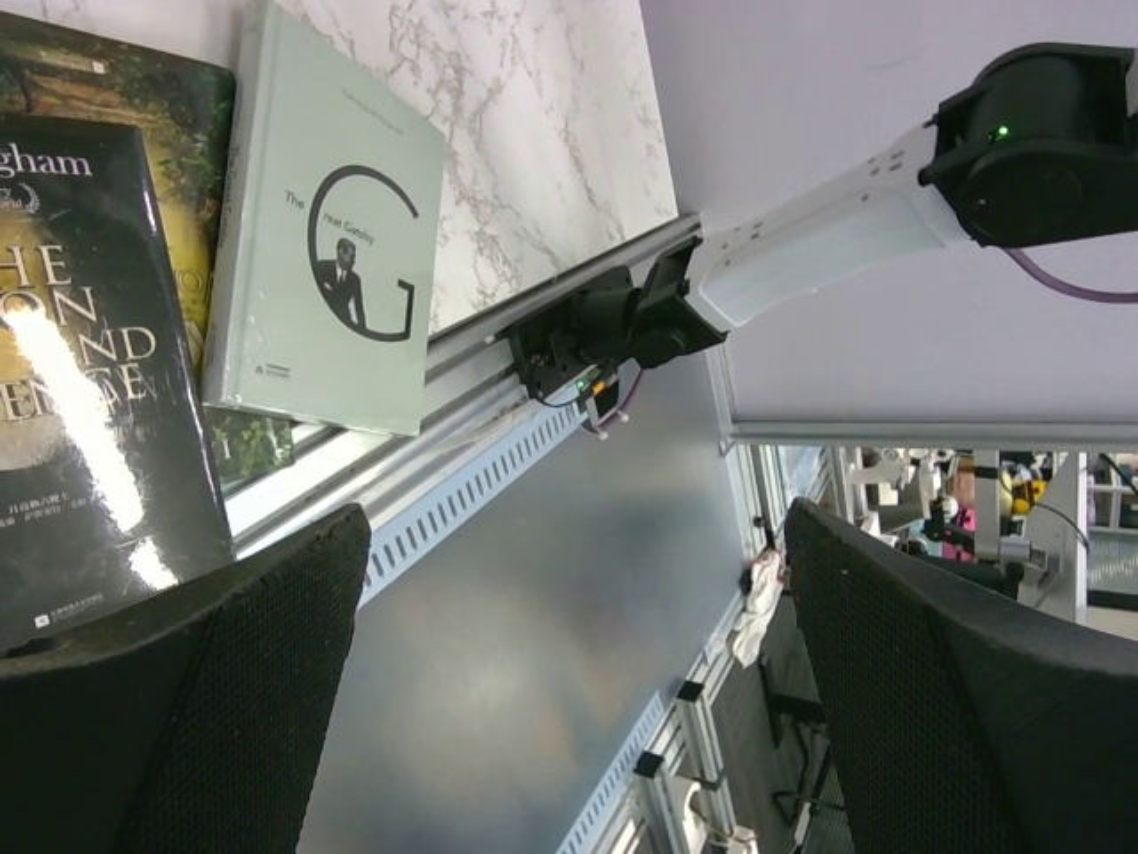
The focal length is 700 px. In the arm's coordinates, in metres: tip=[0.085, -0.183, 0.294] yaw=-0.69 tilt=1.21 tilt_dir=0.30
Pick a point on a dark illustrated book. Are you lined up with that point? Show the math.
Dark illustrated book: at (112, 515)
Going straight down, the gripper lands at: (85, 482)
Gap right in the image ≈ 0.011 m
Gap up in the image ≈ -0.016 m
Image right, in the arm's axes = (cos(yaw), sin(yaw)) = (cos(-0.69), sin(-0.69)) = (0.771, -0.637)
Image up, in the arm's axes = (-sin(yaw), cos(yaw)) = (0.637, 0.771)
Move = gap right × image right + gap up × image up = 0.011 × (0.771, -0.637) + (-0.016) × (0.637, 0.771) = (-0.002, -0.019) m
Target = tip + move = (0.085, -0.183) + (-0.002, -0.019) = (0.083, -0.202) m
Distance to move = √((-0.002)² + (-0.019)²) = 0.019 m
Lined up (within 0.02 m)? 0.019 < 0.02, so yes
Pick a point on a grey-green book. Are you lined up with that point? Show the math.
Grey-green book: at (333, 187)
Going straight down, the gripper lands at: (85, 482)
Gap right in the image ≈ 0.122 m
Gap up in the image ≈ 0.163 m
Image right, in the arm's axes = (cos(yaw), sin(yaw)) = (cos(-0.69), sin(-0.69)) = (0.771, -0.637)
Image up, in the arm's axes = (-sin(yaw), cos(yaw)) = (0.637, 0.771)
Move = gap right × image right + gap up × image up = 0.122 × (0.771, -0.637) + 0.163 × (0.637, 0.771) = (0.198, 0.048) m
Target = tip + move = (0.085, -0.183) + (0.198, 0.048) = (0.283, -0.135) m
Distance to move = √(0.198² + 0.048²) = 0.204 m
Lined up (within 0.02 m)? 0.204 ≥ 0.02, so no
